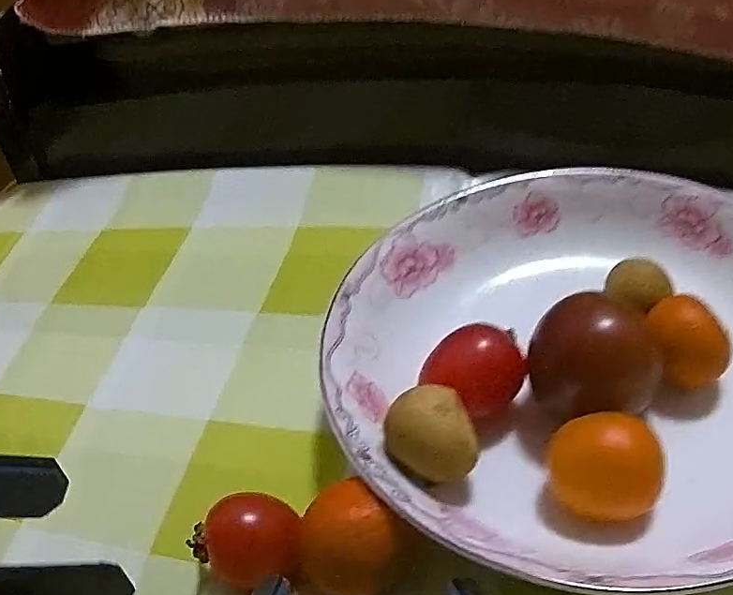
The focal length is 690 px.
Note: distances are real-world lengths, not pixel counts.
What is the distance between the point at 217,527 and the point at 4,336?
7.19 inches

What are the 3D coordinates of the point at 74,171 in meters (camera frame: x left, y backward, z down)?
(0.182, -0.409, -0.085)

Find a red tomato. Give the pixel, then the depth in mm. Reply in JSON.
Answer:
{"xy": [474, 369], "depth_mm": 208}

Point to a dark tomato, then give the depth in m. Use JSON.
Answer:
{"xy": [596, 354], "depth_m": 0.191}

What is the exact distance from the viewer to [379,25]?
326 mm

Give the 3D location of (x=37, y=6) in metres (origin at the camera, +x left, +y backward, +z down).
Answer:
(0.188, -0.351, -0.179)

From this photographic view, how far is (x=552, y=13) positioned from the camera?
29.2 cm

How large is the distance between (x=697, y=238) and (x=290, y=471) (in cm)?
17.9

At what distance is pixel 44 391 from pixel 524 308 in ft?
0.65

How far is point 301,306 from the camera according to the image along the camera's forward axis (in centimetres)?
28.6

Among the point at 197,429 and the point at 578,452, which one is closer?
the point at 578,452

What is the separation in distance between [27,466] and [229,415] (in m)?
0.09

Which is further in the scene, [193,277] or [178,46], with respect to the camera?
[178,46]

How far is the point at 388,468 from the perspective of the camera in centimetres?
18.6

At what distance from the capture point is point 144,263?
1.074 ft

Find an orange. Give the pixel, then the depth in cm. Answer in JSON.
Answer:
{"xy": [352, 537], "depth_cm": 17.1}

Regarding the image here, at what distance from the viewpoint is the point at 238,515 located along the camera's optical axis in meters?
0.19

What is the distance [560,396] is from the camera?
0.647ft

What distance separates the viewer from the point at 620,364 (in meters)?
0.19
